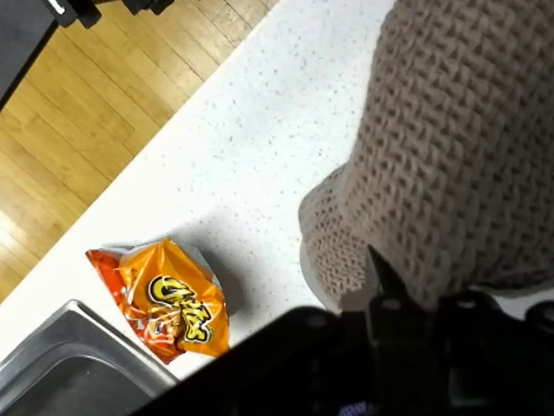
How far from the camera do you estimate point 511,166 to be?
127 millimetres

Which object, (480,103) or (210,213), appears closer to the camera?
(480,103)

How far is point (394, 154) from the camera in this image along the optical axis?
13.5 cm

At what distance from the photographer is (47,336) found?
1.761 feet

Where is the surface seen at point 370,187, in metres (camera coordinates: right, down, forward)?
(0.025, -0.005, 0.142)

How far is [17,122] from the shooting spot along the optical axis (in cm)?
149.0

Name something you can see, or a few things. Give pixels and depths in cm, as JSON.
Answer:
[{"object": "towel", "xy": [494, 125], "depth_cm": 12.4}]

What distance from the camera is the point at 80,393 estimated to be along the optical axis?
2.449 feet

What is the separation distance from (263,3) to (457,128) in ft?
3.807

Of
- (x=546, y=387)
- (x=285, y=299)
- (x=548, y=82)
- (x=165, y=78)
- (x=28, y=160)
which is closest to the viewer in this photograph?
(x=546, y=387)

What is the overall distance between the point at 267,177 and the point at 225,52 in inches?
36.82

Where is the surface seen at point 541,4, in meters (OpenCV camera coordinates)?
(0.059, -0.045, 0.120)

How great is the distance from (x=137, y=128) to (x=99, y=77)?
15.0 centimetres

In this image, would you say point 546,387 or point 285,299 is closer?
point 546,387

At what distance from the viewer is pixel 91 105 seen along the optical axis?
1.411m

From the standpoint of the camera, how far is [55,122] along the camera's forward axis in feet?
4.790

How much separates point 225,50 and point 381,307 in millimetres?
1218

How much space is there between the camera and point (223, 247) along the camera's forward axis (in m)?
0.442
